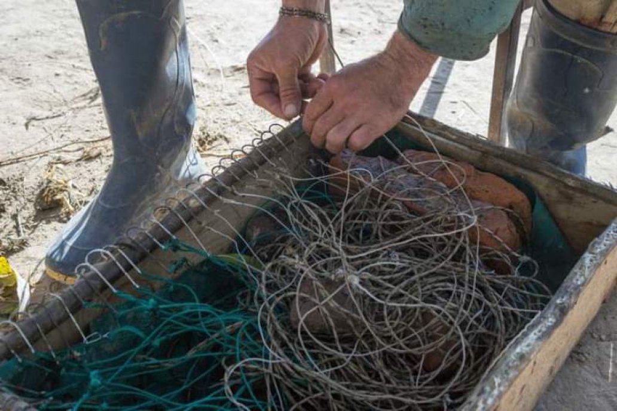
3D distance between the beaded bracelet at (304, 14) and the surface at (409, 281)	1.3 ft
3D distance between the surface at (457, 137) and the surface at (540, 337)	1.2 ft
measured depth of the surface at (540, 337)	3.6 ft
the beaded bracelet z-depth	4.6 ft
the surface at (409, 281) depth estimate	4.0 ft
viewer distance to the surface at (457, 137)	4.6 ft
